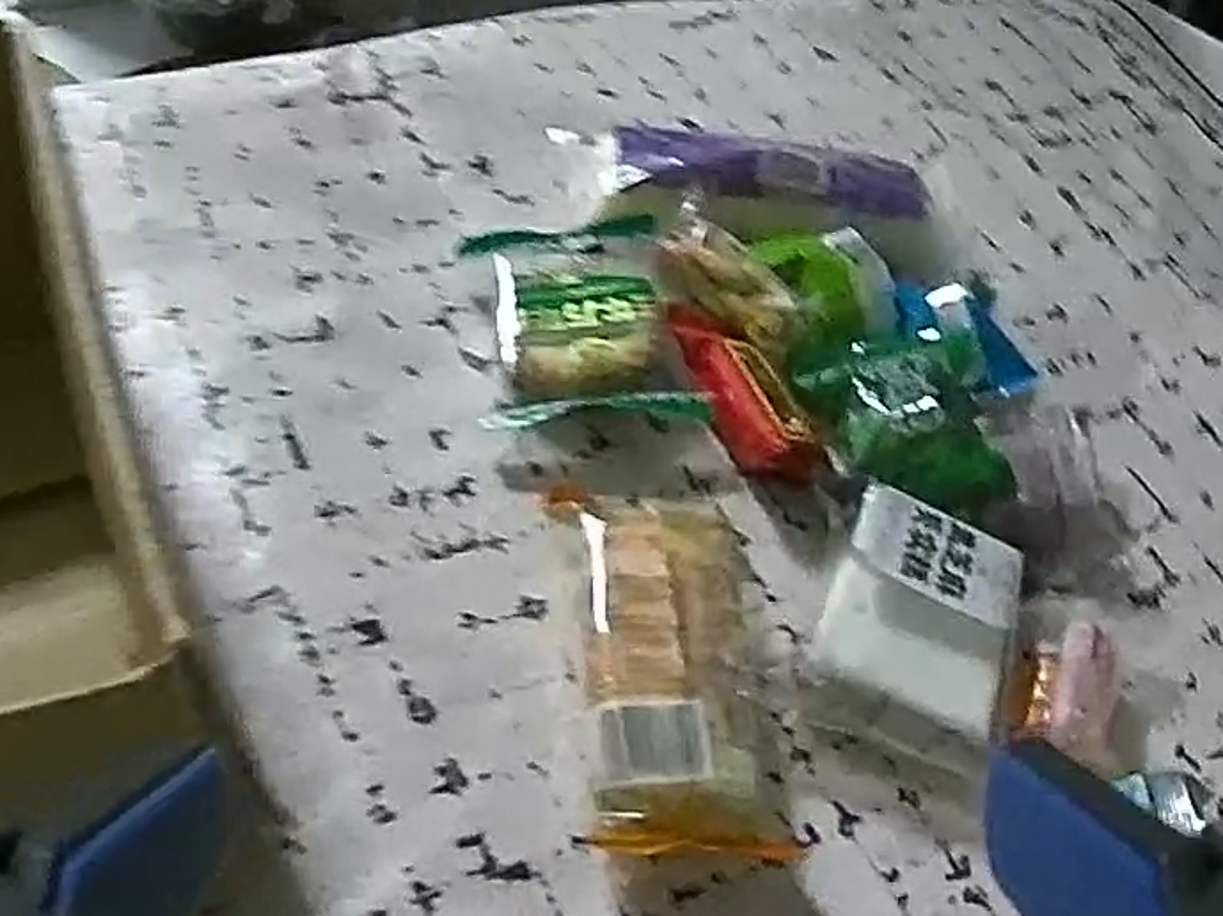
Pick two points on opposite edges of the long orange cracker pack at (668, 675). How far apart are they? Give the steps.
Actual size ≈ 3.9 cm
Edge pixels: (579, 685), (751, 666)
Size in pixels = √((751 - 579)² + (685 - 666)²) = 173 px
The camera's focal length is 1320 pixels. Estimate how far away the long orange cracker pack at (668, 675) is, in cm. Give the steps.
Depth = focal length × actual size / size in pixels = 1320 × 3.9 / 173 = 29.8 cm
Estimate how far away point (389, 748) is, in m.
0.287
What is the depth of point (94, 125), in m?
0.413
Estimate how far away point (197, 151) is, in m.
0.415
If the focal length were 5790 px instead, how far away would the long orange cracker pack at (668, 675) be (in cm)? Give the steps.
Depth = focal length × actual size / size in pixels = 5790 × 3.9 / 173 = 130.5 cm
